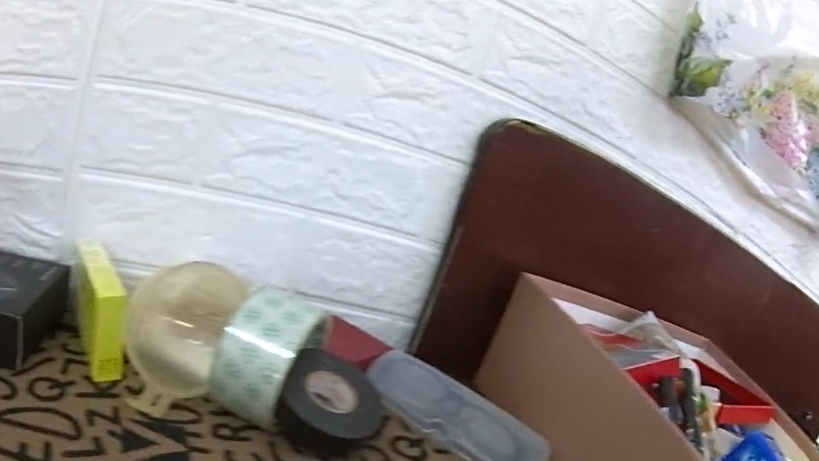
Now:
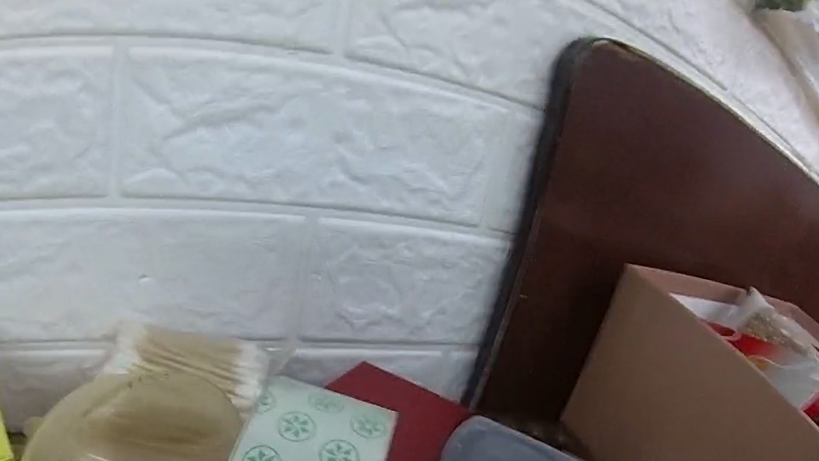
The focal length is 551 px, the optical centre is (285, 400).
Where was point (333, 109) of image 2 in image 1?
[330, 153]
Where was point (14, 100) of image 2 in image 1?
[150, 119]
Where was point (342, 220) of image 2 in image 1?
[328, 220]
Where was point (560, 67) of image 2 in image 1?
[483, 138]
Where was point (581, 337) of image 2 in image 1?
[491, 323]
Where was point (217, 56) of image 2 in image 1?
[267, 115]
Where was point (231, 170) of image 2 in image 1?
[267, 181]
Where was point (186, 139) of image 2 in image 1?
[243, 159]
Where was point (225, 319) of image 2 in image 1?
[250, 270]
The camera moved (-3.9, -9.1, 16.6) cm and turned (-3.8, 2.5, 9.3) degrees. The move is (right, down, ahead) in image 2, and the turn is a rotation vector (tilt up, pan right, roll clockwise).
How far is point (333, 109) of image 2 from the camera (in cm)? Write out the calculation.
In image 1: (330, 153)
Lens distortion: too large to triangulate
Depth ≈ 23.1 cm
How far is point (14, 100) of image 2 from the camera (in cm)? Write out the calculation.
In image 1: (150, 119)
Lens distortion: too large to triangulate
Depth ≈ 19.3 cm
